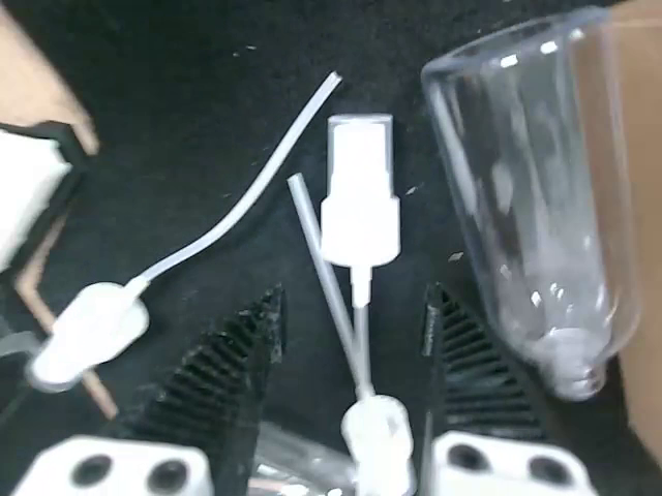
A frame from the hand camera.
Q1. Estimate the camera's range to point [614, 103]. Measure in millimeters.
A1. ~109 mm

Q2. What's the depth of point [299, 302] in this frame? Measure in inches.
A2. ~6.6 in

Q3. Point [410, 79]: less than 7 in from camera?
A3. yes

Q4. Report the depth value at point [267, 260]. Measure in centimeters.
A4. ~16.2 cm

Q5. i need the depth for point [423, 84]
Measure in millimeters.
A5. ~128 mm

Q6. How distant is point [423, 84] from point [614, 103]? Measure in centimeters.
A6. ~4.6 cm

